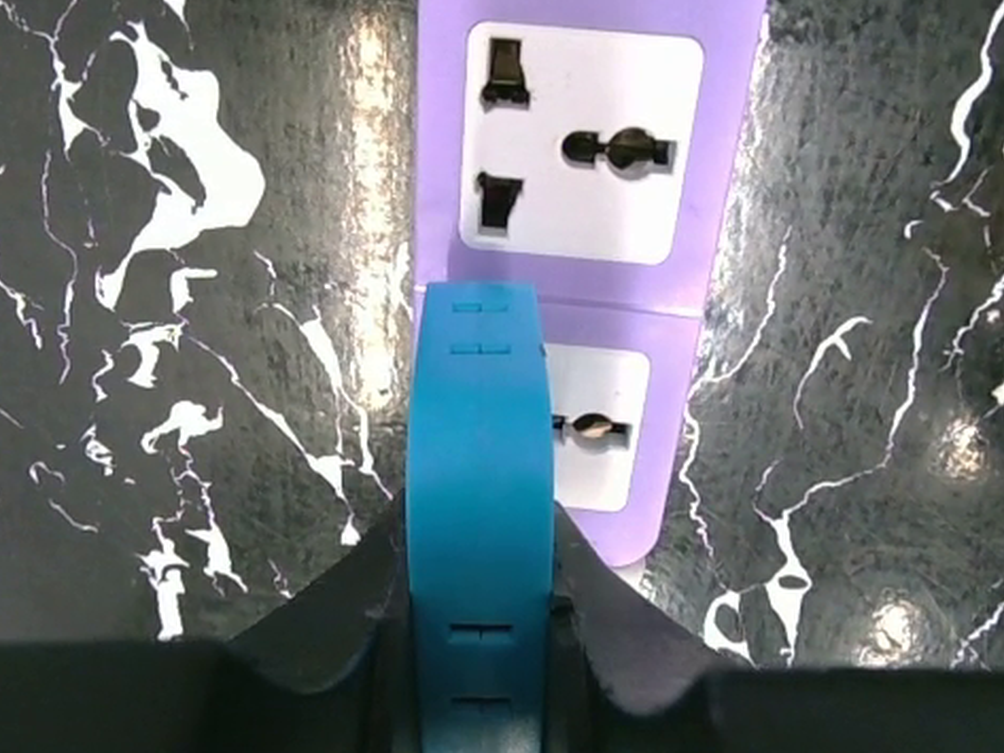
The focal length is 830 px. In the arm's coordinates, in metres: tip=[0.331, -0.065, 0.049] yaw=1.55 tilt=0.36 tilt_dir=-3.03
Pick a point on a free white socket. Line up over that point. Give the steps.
Free white socket: pixel (606, 83)
Spot straight below the gripper: (487, 517)
Error right in the picture ≈ 0.016 m
Error up in the picture ≈ 0.073 m
Picture right, in the arm's axes = (cos(yaw), sin(yaw)) = (cos(1.55), sin(1.55)) = (0.021, 1.000)
Picture up, in the arm's axes = (-sin(yaw), cos(yaw)) = (-1.000, 0.021)
Move = error right * picture right + error up * picture up = 0.016 * (0.021, 1.000) + 0.073 * (-1.000, 0.021) = (-0.073, 0.018) m
Target = tip + move = (0.331, -0.065) + (-0.073, 0.018) = (0.258, -0.047) m
Length of the move = sqrt((-0.073)^2 + 0.018^2) = 0.075 m
Already lined up (within 0.02 m)? 0.075 >= 0.02, so no
